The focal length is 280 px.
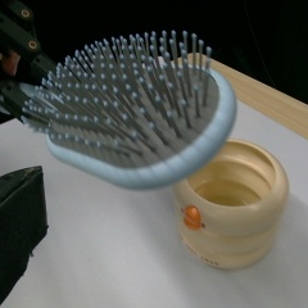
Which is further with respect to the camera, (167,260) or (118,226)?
(118,226)

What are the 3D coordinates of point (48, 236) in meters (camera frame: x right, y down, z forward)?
(-0.128, 0.100, 0.336)

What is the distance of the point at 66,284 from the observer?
293mm

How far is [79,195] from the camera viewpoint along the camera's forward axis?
376mm

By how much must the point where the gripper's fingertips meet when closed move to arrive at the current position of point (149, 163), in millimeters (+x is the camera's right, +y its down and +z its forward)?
(-11, -3, 1)

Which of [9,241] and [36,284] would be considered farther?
[36,284]

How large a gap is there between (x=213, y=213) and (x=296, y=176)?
0.619 ft

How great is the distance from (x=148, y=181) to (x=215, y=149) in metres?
0.030

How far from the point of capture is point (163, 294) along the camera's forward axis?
0.274 m

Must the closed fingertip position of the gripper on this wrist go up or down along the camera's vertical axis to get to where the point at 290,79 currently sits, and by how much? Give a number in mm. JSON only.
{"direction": "up", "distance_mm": 375}

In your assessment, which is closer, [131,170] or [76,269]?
[131,170]

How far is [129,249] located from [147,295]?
5.4cm

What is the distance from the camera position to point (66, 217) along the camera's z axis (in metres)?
0.353

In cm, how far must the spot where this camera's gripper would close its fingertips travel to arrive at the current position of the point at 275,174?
16.1

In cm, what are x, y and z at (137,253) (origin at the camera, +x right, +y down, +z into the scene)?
(-1.8, 11.0, 30.8)

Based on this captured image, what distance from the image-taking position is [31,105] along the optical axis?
0.177 meters

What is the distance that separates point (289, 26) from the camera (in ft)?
4.055

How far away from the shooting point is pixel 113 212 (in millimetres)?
351

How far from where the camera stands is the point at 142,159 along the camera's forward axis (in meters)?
0.115

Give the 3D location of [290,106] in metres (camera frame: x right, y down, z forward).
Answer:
(0.238, -0.082, 0.484)

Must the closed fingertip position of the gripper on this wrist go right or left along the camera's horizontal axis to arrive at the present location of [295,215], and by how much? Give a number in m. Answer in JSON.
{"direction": "right", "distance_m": 0.153}

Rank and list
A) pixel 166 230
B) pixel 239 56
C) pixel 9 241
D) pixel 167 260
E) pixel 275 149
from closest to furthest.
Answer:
pixel 9 241, pixel 167 260, pixel 166 230, pixel 275 149, pixel 239 56

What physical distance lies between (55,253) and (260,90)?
1.466 ft

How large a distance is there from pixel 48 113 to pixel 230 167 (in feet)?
0.615

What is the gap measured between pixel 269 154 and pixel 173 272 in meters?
0.152

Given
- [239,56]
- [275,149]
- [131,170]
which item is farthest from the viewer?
[239,56]

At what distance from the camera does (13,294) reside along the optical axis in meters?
0.293
